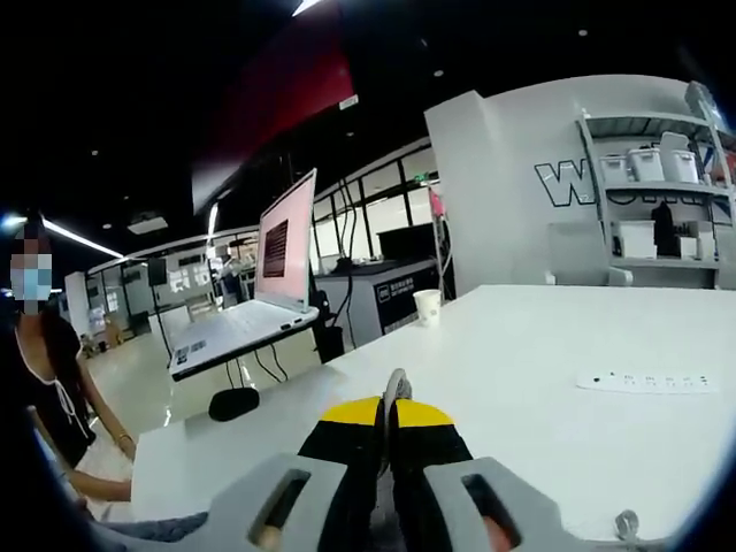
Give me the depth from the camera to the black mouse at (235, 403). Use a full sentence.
The distance from the camera to the black mouse at (235, 403) is 32 cm.

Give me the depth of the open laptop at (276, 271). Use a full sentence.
The distance from the camera to the open laptop at (276, 271) is 50 cm.

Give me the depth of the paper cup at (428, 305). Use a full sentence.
The distance from the camera to the paper cup at (428, 305) is 61 cm.

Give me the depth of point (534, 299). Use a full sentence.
The distance from the camera to point (534, 299) is 64 cm.

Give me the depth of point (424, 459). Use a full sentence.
The distance from the camera to point (424, 459) is 6 cm.

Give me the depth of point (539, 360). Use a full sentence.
The distance from the camera to point (539, 360) is 33 cm.

